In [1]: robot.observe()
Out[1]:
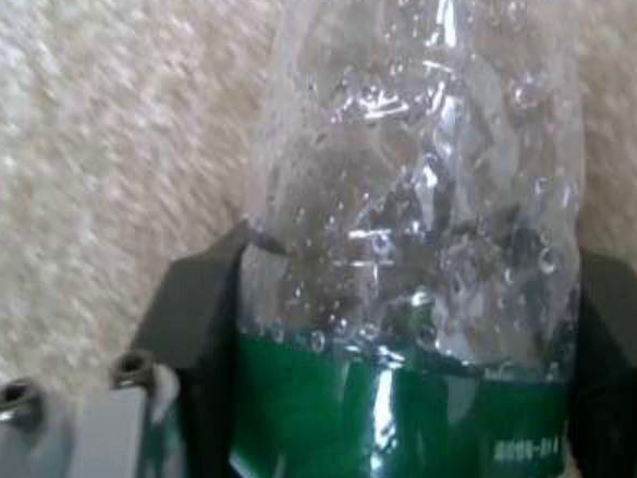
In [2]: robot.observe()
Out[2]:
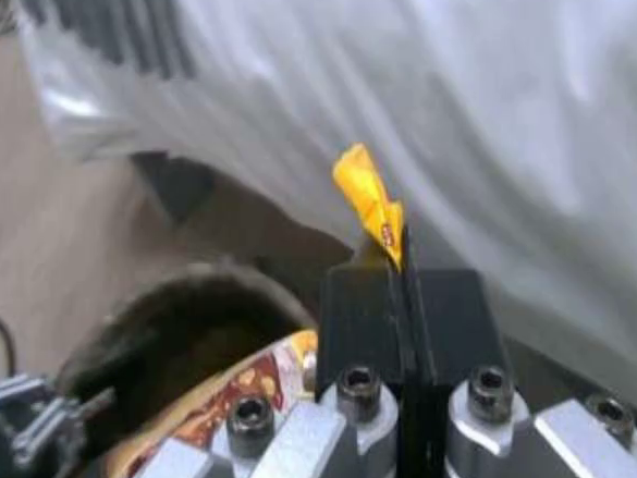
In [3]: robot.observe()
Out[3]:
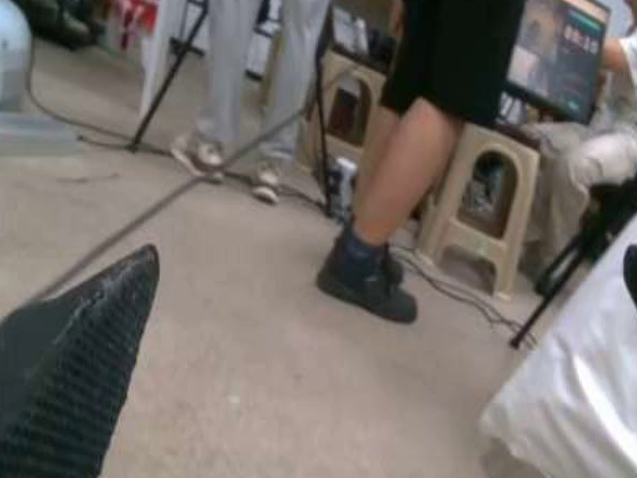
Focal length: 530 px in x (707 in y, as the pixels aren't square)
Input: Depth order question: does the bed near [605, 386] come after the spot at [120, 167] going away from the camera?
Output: no
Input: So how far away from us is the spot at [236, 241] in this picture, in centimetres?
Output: 129.3 centimetres
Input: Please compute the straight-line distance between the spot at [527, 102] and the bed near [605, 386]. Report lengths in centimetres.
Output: 131.0 centimetres
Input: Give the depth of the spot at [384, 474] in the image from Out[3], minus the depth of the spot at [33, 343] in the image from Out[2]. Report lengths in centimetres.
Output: -34.2 centimetres
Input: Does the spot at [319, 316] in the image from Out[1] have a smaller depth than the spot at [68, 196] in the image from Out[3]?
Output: yes
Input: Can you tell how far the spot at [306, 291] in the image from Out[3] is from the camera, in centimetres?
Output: 120.9 centimetres
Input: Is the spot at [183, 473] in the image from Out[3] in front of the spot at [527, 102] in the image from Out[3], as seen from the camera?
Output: yes
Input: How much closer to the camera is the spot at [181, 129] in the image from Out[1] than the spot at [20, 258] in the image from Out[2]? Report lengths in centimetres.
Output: 115.5 centimetres
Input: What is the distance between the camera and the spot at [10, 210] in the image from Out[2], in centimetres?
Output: 140.7 centimetres
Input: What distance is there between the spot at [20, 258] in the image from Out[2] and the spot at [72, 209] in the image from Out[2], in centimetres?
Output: 14.7 centimetres
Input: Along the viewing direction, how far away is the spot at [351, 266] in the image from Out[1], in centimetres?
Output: 9.2 centimetres
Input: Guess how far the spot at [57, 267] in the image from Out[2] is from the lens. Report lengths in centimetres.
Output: 121.5 centimetres
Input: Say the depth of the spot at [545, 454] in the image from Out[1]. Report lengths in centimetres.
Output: 9.1 centimetres
